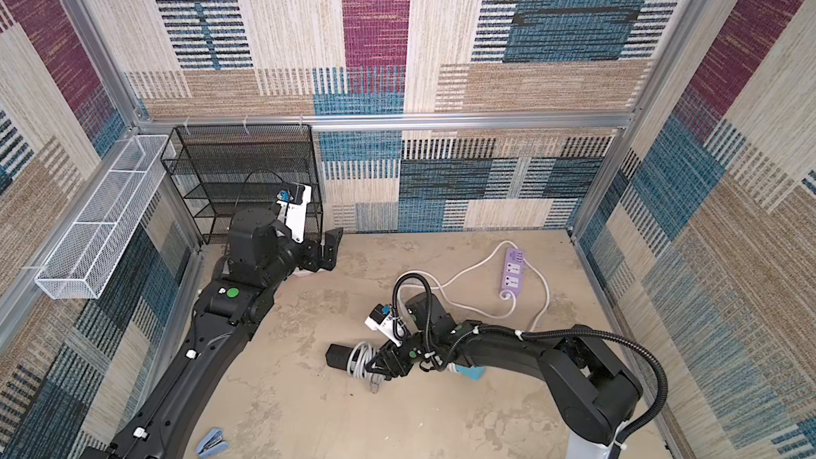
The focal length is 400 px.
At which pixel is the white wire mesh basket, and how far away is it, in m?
(84, 261), 0.720 m
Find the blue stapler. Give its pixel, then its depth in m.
(214, 444), 0.821 m
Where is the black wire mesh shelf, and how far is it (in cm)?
(223, 174), 110.2 cm
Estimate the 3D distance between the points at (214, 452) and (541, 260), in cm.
97.5
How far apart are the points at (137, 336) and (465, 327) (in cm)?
77.5
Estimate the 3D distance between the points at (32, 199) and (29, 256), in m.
0.096
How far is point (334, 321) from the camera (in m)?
1.046
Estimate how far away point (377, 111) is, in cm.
95.7
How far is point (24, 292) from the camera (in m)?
0.616
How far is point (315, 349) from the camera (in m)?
0.997
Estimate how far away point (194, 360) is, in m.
0.466
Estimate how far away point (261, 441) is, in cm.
85.6
